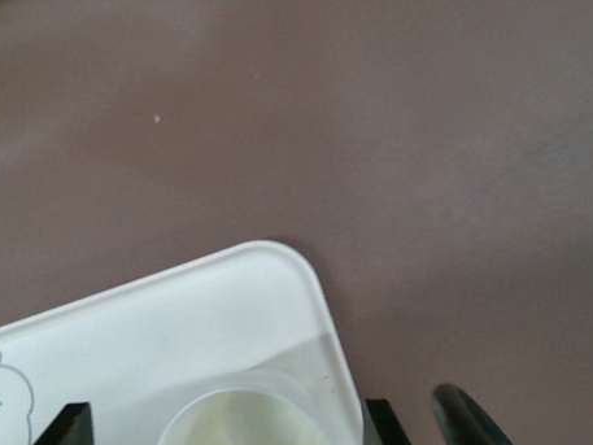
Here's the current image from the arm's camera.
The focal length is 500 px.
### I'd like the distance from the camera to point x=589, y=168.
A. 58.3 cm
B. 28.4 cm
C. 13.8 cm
B

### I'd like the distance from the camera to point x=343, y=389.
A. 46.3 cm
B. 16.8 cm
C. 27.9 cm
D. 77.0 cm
C

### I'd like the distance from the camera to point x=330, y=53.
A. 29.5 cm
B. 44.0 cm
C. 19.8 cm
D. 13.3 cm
A

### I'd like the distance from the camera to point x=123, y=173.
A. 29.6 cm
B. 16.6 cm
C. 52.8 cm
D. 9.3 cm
A

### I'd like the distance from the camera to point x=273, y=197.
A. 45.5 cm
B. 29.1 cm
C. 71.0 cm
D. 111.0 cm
B

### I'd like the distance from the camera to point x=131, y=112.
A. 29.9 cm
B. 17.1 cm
A

